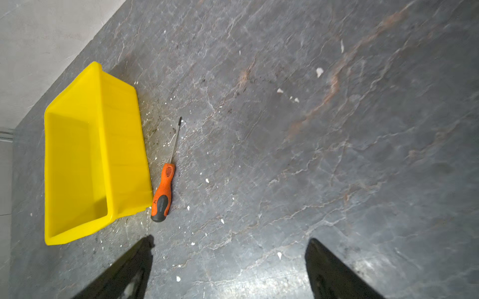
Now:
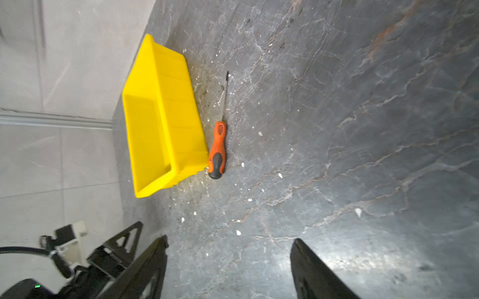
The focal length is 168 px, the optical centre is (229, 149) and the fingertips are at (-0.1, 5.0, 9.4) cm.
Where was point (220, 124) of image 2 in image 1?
[168, 167]
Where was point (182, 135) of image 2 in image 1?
[124, 173]
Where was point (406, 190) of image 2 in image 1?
[308, 238]
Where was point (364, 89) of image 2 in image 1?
[284, 160]
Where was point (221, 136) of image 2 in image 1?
[169, 178]
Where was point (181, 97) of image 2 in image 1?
[127, 132]
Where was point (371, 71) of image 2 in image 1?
[288, 149]
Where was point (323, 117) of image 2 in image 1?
[257, 175]
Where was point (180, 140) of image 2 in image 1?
[122, 179]
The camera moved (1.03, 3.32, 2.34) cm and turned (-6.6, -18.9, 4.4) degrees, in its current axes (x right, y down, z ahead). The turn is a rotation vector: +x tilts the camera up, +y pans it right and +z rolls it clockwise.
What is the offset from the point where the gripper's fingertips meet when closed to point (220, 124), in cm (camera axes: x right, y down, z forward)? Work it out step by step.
Match in image 1: (168, 167)
Lens distortion: small, but non-square pixels can throw off triangulation
Depth by eye ≈ 25.7 cm
Right of the camera ≈ -1.4 cm
Down from the camera ≈ -3.5 cm
Offset = (right, down, depth) − fingertips = (-1.4, -3.5, 25.7) − (-0.1, 5.0, 9.4) = (-1.3, -8.5, 16.3) cm
Would closing now pinch that exact spot? no
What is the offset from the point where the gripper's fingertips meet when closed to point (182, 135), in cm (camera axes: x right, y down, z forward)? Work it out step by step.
Match in image 1: (124, 173)
Lens distortion: small, but non-square pixels can throw off triangulation
Depth by eye ≈ 26.9 cm
Right of the camera = (x − centre x) × depth / focal length = (182 − 229) × 26.9 / 168 = -7.5 cm
Down from the camera = (y − centre y) × depth / focal length = (135 − 149) × 26.9 / 168 = -2.2 cm
Offset = (right, down, depth) − fingertips = (-7.5, -2.2, 26.9) − (-0.1, 5.0, 9.4) = (-7.4, -7.2, 17.5) cm
Would closing now pinch that exact spot? no
